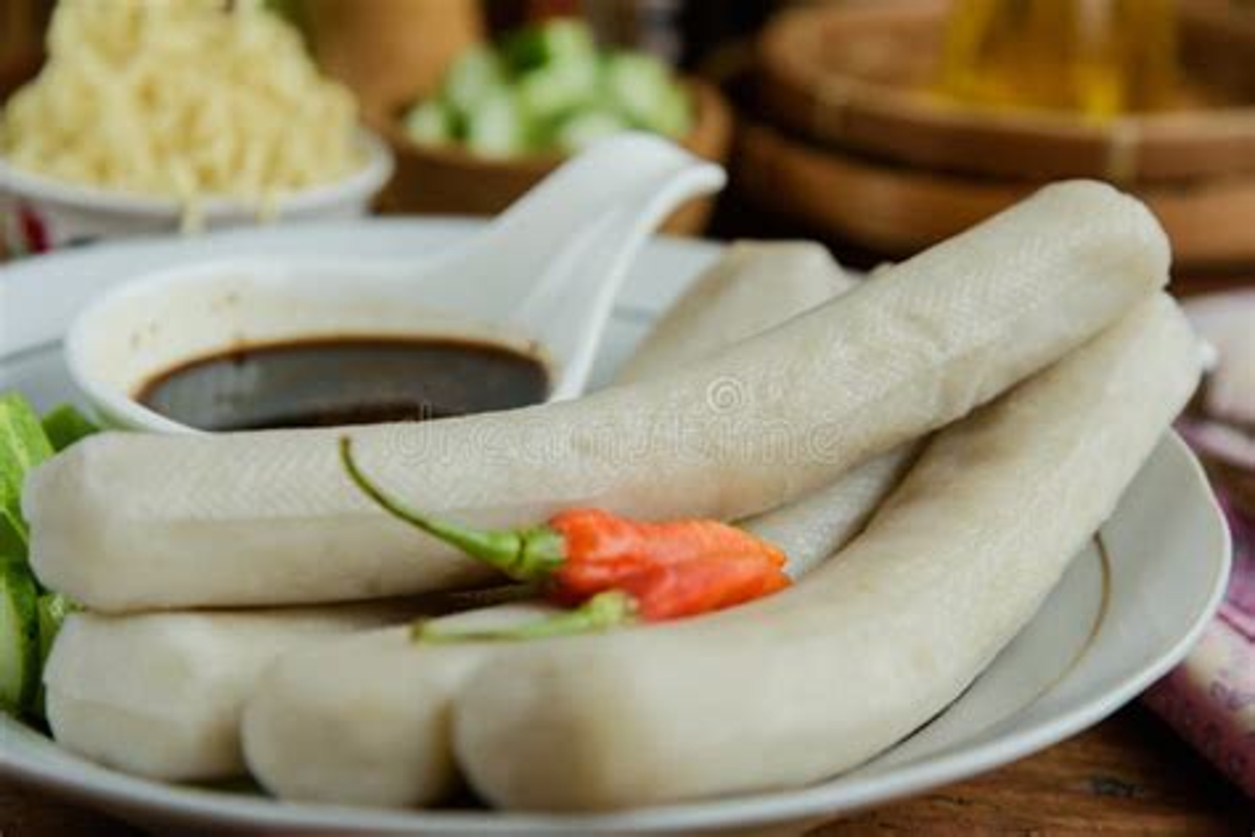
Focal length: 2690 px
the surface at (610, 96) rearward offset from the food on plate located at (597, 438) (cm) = 35.2
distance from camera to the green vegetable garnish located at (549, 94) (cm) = 79.5
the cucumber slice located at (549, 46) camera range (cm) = 81.6
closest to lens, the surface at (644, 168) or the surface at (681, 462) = surface at (681, 462)
